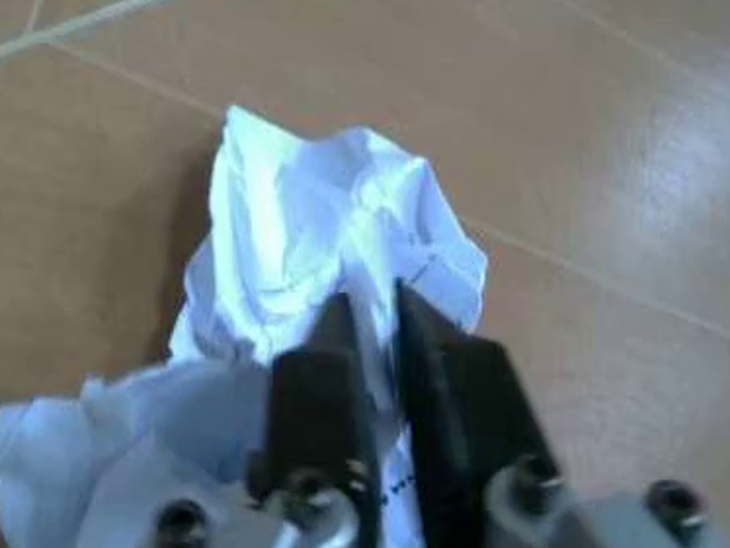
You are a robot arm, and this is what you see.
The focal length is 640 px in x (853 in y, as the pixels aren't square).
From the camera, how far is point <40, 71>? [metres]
0.208
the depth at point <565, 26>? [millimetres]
365
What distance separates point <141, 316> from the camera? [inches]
7.5
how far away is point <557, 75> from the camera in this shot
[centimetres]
34.3
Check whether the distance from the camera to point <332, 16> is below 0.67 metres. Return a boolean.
True
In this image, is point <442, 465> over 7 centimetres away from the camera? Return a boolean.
True
